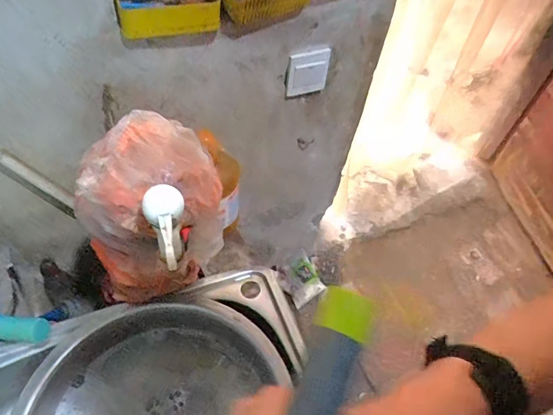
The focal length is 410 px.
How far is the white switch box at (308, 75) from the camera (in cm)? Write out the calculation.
Opposite edges: (309, 48), (308, 93)
Actual size ≈ 8.9 cm
Apparent size = √((309 − 308)² + (93 − 48)²) = 45 px
Depth = focal length × actual size / apparent size = 410 × 8.9 / 45 = 81.1 cm
